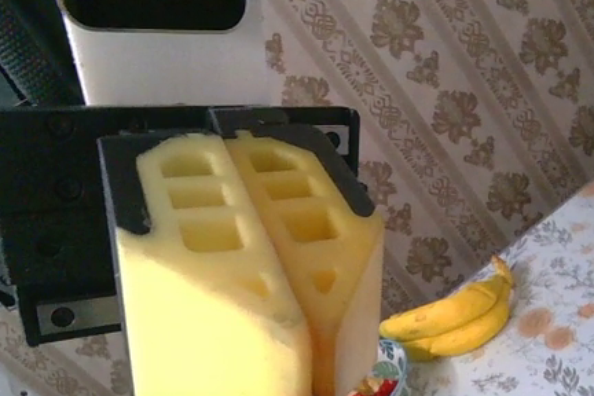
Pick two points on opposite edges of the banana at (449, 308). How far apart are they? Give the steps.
Real size ≈ 14.7 cm
Endpoints: (396, 340), (510, 273)
Size in the image = √((510 - 396)² + (340 - 273)²) = 132 px
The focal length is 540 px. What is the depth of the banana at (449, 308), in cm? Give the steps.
Distance = focal length × real size / size in the image = 540 × 14.7 / 132 = 60.1 cm
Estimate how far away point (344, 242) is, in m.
0.100
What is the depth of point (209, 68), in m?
0.135
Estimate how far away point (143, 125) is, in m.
0.130
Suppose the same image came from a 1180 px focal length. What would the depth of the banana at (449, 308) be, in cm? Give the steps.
Distance = focal length × real size / size in the image = 1180 × 14.7 / 132 = 131.4 cm
